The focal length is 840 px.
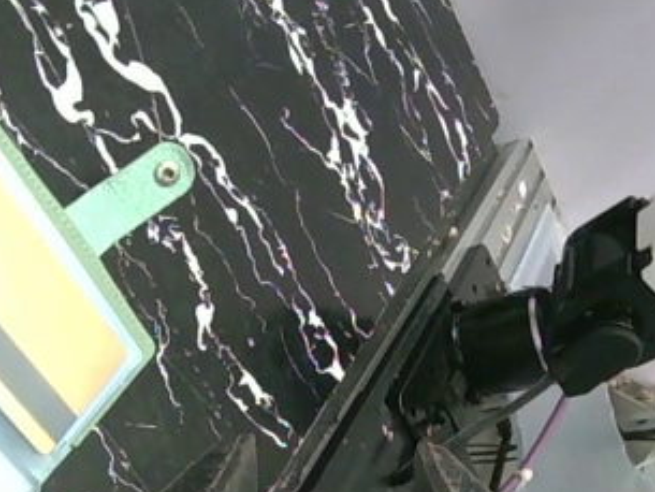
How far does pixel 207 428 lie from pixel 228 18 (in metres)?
0.21

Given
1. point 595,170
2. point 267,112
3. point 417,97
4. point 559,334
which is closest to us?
point 267,112

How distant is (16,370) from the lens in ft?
0.86

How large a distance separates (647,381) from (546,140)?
26.6cm

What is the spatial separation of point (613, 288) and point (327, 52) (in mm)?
213

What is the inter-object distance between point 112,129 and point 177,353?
0.09 meters

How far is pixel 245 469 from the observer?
0.426 ft

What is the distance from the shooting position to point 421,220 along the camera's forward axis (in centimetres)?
55.8

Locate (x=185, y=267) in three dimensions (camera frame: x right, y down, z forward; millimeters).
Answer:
(-60, 10, 358)

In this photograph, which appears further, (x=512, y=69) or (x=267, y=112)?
(x=512, y=69)

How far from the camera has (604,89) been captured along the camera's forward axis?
71.8cm

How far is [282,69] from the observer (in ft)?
1.53

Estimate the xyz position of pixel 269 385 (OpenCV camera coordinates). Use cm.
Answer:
(-2.6, 6.4, 38.0)

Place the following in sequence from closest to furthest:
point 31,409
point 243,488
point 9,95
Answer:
point 243,488, point 31,409, point 9,95

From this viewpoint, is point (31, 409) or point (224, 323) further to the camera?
point (224, 323)

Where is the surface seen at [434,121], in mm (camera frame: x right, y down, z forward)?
(77, -88, 619)

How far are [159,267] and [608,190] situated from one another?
1.731 ft

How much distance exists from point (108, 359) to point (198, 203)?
104 millimetres

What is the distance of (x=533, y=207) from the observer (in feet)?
2.44

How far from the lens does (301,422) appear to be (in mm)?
391

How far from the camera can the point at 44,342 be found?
0.27m

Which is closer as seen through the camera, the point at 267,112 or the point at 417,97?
the point at 267,112

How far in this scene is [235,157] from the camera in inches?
16.07
